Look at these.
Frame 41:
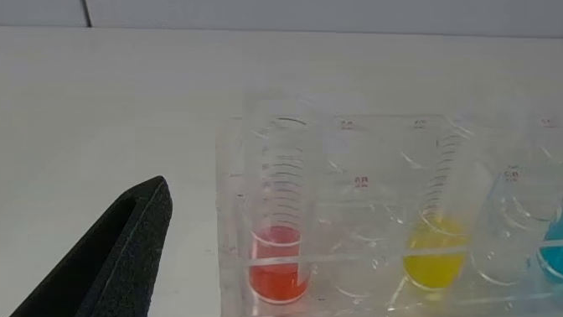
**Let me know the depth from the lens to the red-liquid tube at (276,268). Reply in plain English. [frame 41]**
It's about 24.5 cm away.

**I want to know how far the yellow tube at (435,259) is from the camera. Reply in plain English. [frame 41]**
The depth is 25.8 cm.

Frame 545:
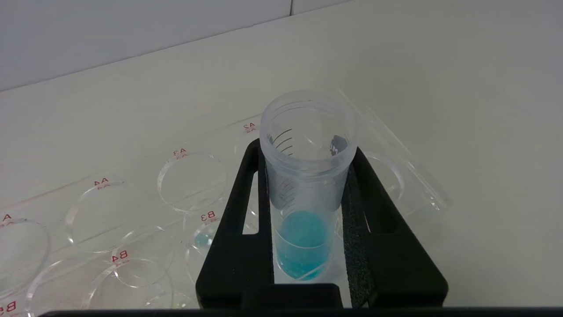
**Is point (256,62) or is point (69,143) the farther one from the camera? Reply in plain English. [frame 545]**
The farther one is point (256,62).

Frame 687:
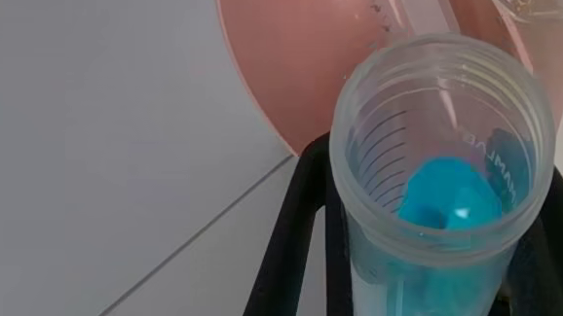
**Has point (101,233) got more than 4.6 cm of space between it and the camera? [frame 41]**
yes

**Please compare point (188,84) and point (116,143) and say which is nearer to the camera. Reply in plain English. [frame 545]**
Point (116,143) is in front.

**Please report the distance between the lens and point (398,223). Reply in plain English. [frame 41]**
31.7 cm or so.

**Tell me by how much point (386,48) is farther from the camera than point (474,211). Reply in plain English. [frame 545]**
10.1 cm more distance.

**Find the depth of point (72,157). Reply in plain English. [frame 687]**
Estimated at 32.7 cm.

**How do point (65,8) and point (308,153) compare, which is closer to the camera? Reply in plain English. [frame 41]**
Point (308,153), I think.

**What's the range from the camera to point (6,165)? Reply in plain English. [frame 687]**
About 30.4 cm.

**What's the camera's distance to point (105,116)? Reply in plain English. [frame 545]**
24.2 cm or so.

